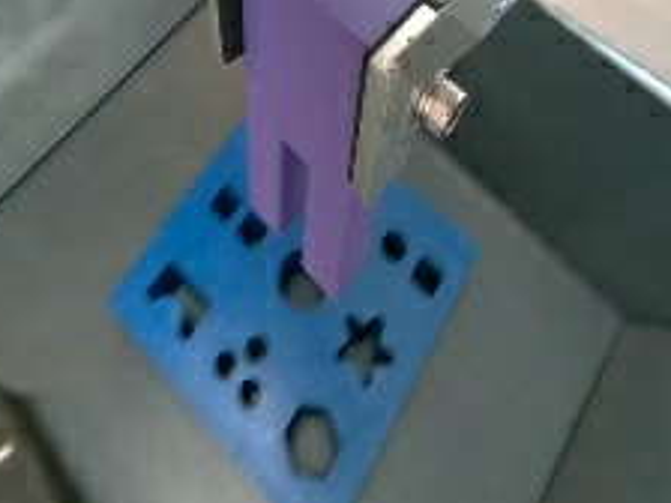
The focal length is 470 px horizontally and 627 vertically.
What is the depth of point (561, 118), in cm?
38.4
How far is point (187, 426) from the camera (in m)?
0.407
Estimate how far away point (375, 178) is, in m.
0.126
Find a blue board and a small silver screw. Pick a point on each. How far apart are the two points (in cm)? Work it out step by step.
Blue board: pixel (304, 393), depth ~ 36.5 cm
Small silver screw: pixel (4, 453), depth ~ 39.5 cm
Difference in the image plane ~ 25.9 cm
Depth difference = 39.5 - 36.5 = 3.0 cm
Straight-line distance = sqrt(difference in the image plane**2 + depth difference**2) = sqrt(25.9**2 + 3.0**2) = 26.1 cm
